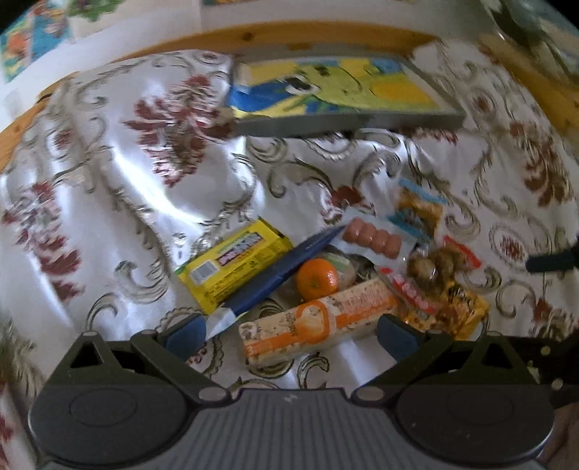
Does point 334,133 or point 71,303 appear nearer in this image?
point 71,303

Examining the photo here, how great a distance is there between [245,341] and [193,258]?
0.10 metres

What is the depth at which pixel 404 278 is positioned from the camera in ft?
0.74

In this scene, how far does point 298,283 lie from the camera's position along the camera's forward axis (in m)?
0.22

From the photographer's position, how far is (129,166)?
24.0 centimetres

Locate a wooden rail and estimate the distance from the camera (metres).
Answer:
(253, 36), 0.404 metres

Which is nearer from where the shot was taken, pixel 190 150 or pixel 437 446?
pixel 437 446

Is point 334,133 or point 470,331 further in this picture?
point 334,133

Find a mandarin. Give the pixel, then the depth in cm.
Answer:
(317,279), 21.3 cm

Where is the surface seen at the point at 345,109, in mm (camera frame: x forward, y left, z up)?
(359, -81, 214)

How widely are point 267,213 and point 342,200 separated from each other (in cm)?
8.8

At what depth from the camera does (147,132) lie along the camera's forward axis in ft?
0.89

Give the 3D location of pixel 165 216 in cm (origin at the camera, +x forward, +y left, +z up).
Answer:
(24.8, 12.7, 3.5)

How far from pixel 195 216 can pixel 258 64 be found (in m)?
0.36

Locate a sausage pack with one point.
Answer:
[373,240]

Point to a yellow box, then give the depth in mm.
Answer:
(235,264), 249 mm

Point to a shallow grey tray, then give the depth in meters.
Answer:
(347,123), 0.313 meters

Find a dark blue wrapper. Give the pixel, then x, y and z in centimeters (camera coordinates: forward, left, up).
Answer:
(286, 268), at (24.4, 0.5, -1.5)

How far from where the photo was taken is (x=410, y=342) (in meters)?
0.10

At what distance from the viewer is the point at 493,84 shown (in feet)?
1.04

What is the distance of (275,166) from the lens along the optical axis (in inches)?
11.03

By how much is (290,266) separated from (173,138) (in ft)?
0.71

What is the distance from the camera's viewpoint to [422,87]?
1.303 feet
